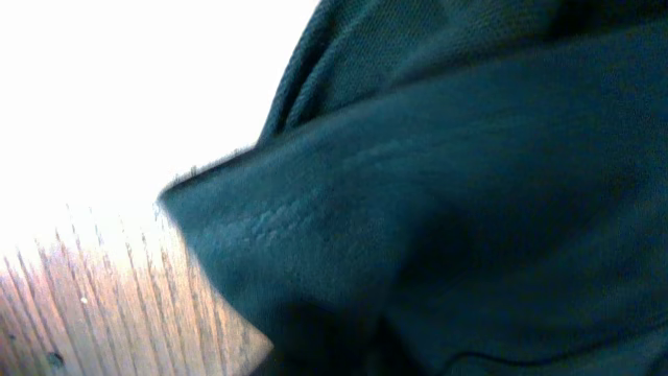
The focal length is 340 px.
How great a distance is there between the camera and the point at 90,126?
0.082m

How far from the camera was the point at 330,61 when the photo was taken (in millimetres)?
76

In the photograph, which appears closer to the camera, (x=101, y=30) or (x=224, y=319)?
(x=101, y=30)

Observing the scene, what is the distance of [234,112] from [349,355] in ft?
0.204

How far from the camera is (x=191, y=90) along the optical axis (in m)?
0.079

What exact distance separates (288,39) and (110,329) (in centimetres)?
10.6

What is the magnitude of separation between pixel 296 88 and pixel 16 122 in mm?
69

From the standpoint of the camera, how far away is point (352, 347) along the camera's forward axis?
0.076 metres

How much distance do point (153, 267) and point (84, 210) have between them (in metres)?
0.024

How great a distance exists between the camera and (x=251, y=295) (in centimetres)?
9.8

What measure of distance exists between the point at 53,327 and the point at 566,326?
0.168 meters

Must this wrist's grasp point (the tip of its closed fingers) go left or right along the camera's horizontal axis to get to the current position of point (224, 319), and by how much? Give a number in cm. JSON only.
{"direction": "left", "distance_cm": 3.5}

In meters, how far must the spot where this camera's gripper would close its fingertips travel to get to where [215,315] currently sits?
0.040

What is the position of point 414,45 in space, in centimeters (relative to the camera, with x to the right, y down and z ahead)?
(1.8, -3.2, 7.6)

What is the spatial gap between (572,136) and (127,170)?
114mm

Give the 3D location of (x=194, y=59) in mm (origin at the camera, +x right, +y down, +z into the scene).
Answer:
(-32, -29, 76)

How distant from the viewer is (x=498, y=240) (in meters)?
0.097

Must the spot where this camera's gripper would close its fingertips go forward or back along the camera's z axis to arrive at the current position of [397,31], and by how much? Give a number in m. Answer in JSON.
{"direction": "back", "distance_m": 0.020}

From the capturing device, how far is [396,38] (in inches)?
2.98

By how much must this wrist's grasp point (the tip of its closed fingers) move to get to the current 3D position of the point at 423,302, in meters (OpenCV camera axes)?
(0.028, 0.002, 0.010)

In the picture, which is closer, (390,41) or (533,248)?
(390,41)

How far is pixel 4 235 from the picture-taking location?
0.094m

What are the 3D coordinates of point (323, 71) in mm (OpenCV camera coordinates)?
(-3, -27, 77)

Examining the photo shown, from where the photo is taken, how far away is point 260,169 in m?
0.083
